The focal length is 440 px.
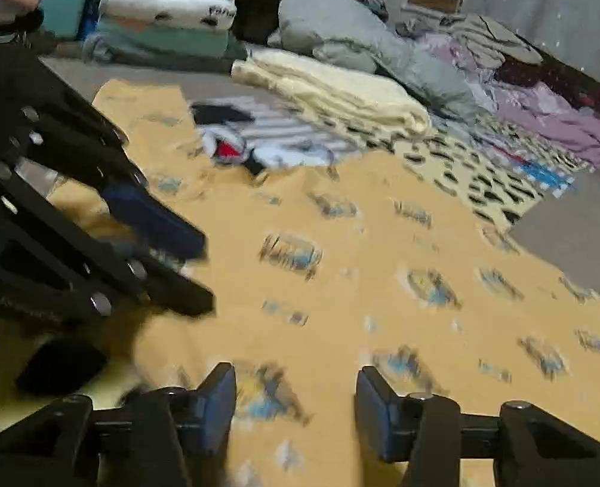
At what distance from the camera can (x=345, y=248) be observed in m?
0.262

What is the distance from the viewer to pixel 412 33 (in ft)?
4.697

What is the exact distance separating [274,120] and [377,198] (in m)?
0.173

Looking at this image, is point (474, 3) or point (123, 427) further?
point (474, 3)

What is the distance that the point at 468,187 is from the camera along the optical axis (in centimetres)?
44.5

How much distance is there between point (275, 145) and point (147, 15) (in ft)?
1.017

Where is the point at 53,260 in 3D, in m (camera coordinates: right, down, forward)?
(-0.076, 0.004, 0.122)

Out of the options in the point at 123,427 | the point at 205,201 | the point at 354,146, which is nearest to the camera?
the point at 123,427

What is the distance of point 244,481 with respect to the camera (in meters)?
0.128

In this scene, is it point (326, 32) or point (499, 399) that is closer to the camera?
point (499, 399)

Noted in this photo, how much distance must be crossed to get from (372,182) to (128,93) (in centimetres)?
26.1

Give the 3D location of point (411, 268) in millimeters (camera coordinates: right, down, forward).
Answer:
(67, 14, 262)

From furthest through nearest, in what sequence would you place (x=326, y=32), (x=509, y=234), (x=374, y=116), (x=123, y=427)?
(x=326, y=32) > (x=374, y=116) > (x=509, y=234) > (x=123, y=427)

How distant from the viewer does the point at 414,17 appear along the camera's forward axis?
1.778m

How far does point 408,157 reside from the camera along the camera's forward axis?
469 mm

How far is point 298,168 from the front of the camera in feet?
1.101

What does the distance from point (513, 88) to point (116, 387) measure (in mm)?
1413

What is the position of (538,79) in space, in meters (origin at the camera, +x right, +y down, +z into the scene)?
(0.826, -0.580, 1.315)

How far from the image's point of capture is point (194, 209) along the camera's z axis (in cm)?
25.5

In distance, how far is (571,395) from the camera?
0.649 ft

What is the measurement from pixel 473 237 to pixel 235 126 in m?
0.234

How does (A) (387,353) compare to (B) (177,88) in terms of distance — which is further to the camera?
(B) (177,88)

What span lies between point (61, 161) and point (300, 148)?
0.836 feet
